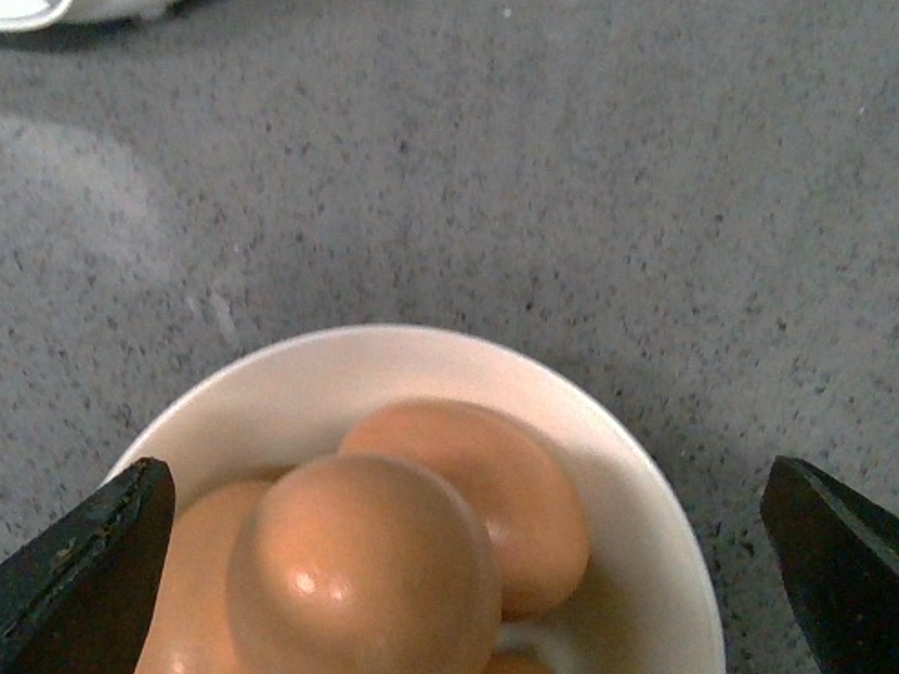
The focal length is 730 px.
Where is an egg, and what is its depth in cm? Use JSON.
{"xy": [365, 589], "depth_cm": 9.2}
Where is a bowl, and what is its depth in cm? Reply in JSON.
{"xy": [299, 403], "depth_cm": 15.9}
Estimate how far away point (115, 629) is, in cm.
8.4
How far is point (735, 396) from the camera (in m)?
0.198
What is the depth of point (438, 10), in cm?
30.5
